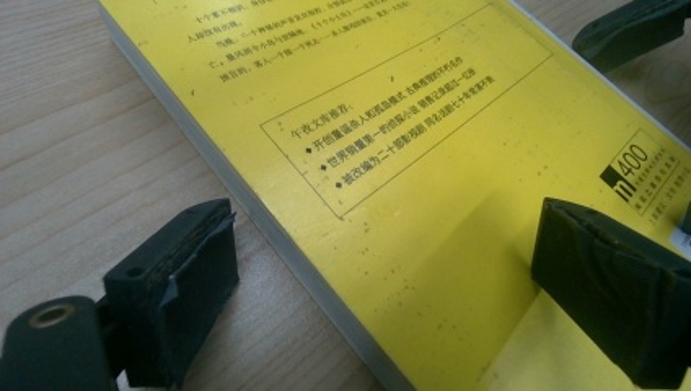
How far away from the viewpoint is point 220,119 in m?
0.10

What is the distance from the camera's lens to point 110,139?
11.0cm

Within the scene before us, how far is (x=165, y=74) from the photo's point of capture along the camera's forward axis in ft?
0.32

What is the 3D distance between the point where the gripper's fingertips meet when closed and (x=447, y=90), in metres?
0.05

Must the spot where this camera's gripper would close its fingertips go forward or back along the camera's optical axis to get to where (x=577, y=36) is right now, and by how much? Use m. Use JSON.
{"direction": "forward", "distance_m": 0.039}

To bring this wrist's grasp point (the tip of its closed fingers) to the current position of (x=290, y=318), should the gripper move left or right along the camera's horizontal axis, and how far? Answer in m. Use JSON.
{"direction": "left", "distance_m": 0.026}

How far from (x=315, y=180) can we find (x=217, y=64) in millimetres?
46

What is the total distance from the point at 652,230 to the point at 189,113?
0.460ft

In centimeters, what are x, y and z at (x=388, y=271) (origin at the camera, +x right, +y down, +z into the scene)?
(1.1, 1.9, 8.9)

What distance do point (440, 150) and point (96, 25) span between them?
0.424 feet

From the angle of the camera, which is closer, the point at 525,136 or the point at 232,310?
the point at 232,310

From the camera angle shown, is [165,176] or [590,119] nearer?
[165,176]

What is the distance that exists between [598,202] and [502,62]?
62mm

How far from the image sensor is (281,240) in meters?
0.10

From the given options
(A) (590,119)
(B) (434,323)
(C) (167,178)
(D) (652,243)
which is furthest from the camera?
(A) (590,119)

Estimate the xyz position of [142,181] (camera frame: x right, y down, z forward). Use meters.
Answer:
(-0.061, -0.004, 0.106)

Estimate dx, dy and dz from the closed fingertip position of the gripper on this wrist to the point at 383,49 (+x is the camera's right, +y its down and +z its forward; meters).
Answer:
(0.003, -0.057, 0.009)

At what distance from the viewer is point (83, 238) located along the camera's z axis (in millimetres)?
97

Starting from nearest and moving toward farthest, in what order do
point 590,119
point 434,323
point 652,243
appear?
point 652,243 < point 434,323 < point 590,119

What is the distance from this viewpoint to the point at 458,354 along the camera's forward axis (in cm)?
8.4

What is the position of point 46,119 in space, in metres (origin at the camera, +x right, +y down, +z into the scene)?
(-0.092, -0.023, 0.108)

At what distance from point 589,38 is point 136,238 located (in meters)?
0.19

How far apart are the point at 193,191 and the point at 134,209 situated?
17mm

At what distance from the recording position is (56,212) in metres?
0.10

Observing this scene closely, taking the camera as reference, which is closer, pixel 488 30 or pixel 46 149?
pixel 46 149

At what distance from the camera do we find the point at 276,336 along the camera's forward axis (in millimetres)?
96

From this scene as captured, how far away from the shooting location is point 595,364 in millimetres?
81
